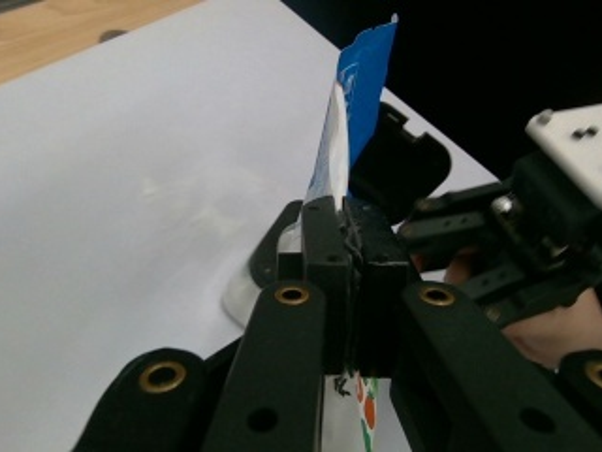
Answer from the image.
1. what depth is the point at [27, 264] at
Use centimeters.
Depth: 26.9 centimeters.
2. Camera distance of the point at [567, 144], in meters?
That's 0.185 meters.
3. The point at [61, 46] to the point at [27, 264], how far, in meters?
Just about 0.239 meters.
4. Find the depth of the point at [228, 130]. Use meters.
Depth: 0.405 meters.
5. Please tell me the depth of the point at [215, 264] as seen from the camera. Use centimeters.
Approximately 32.8 centimeters.
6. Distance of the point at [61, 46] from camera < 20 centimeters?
No
